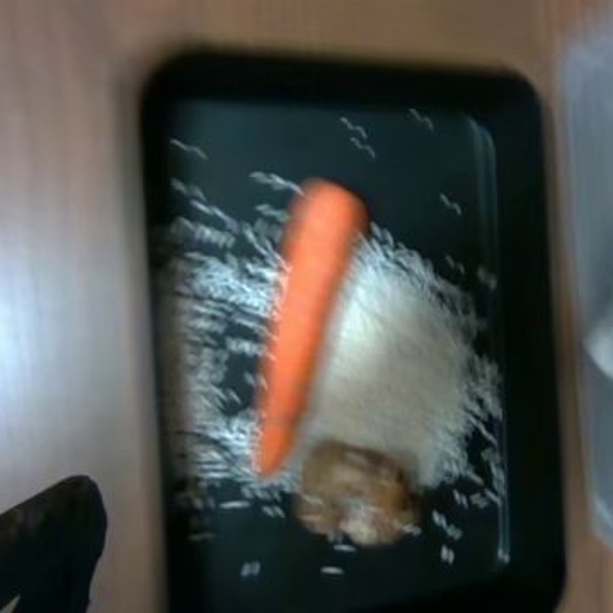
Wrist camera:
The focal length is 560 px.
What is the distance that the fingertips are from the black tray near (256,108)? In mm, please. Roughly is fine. 207 mm
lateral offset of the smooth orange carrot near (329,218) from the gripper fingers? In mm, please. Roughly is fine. left: 15 mm
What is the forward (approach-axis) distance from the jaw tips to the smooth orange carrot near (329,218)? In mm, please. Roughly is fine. 159 mm
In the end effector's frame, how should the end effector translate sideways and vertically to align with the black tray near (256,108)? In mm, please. left: 49 mm; up: 43 mm
